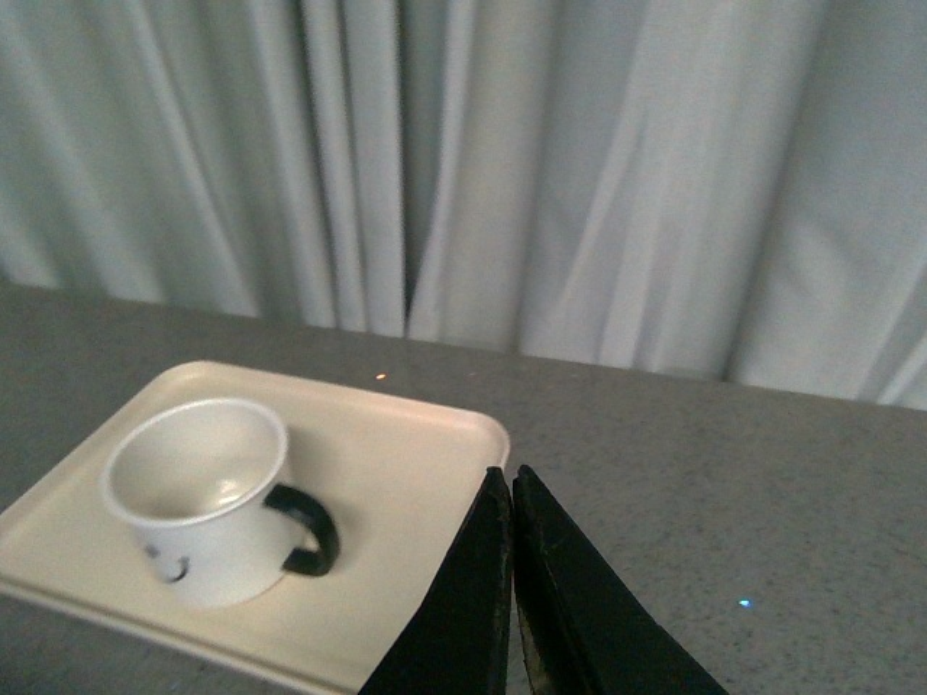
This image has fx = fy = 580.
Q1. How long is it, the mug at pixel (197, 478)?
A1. 0.119 m

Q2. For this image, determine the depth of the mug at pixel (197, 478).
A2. 0.359 m

